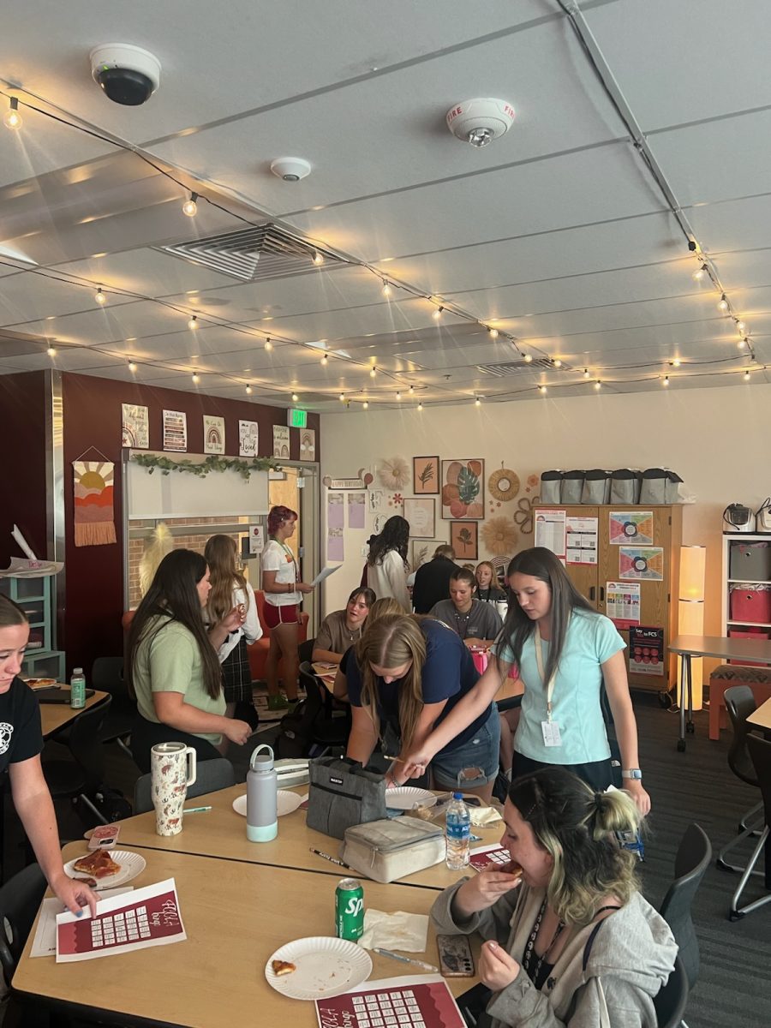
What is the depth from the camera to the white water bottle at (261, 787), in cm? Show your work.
Opposite edges: (261, 744), (261, 843)
Physical span parallel to the image plane ≈ 31.1 cm
Apparent span = 843 - 744 = 99 px
Focal length ≈ 750 px
Distance from the camera = focal length × physical span / apparent span = 750 × 31.1 / 99 = 235.6 cm
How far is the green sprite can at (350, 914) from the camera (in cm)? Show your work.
Opposite edges: (350, 878), (350, 941)
Physical span parallel to the image plane ≈ 15.1 cm
Apparent span = 941 - 878 = 63 px
Distance from the camera = focal length × physical span / apparent span = 750 × 15.1 / 63 = 179.8 cm
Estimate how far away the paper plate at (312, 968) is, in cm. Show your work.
Opposite edges: (266, 982), (369, 955)
Physical span parallel to the image plane ≈ 24.1 cm
Apparent span = √((369 - 266)² + (982 - 955)²) = 106 px
Distance from the camera = focal length × physical span / apparent span = 750 × 24.1 / 106 = 170.5 cm
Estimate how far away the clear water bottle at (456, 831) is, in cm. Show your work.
Opposite edges: (458, 792), (458, 870)
Physical span parallel to the image plane ≈ 23.0 cm
Apparent span = 870 - 792 = 78 px
Distance from the camera = focal length × physical span / apparent span = 750 × 23.0 / 78 = 221.2 cm
